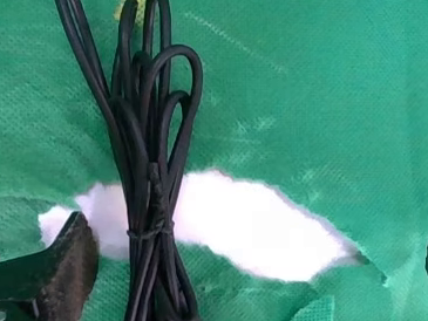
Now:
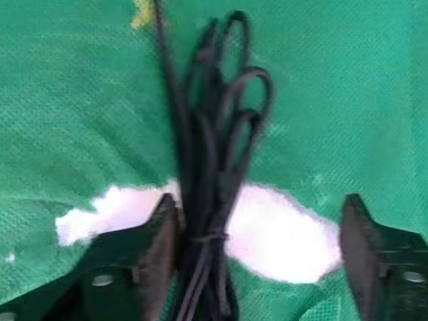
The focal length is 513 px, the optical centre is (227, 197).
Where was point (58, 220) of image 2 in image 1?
[40, 217]
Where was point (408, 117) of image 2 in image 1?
[403, 110]
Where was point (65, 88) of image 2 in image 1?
[45, 82]
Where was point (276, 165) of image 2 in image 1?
[265, 161]
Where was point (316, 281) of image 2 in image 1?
[308, 279]
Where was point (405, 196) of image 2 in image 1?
[400, 191]
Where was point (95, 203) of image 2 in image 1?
[78, 200]
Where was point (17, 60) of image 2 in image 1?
out of view
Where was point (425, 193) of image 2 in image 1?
[420, 189]
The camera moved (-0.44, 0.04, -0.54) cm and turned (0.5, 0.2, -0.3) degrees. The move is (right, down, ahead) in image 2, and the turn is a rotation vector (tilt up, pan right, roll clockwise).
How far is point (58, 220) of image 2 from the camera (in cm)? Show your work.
In image 1: (40, 217)
Lens distortion: small
Corrected for the turn = (40, 217) rotated by (-0.5, -0.2, 0.3) degrees = (38, 221)
Disparity in x = 38 − 58 = -20 px
Pixels from centre = 38 − 227 = -189 px
Depth = (focal length × move right − pixels from centre × move ahead) / disparity = (513 × (-0.44) − (-189) × (-0.54)) / (-20) = (-225.72 − 102.06) / (-20) = -327.78 / (-20) = 16.4 cm
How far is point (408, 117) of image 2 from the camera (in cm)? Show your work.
In image 1: (403, 110)
Lens distortion: small
Corrected for the turn = (403, 110) rotated by (-0.5, -0.2, 0.3) degrees = (401, 116)
Disparity in x = 401 − 408 = -7 px, too small to triangulate
Estimated depth ≈ 19.6 cm
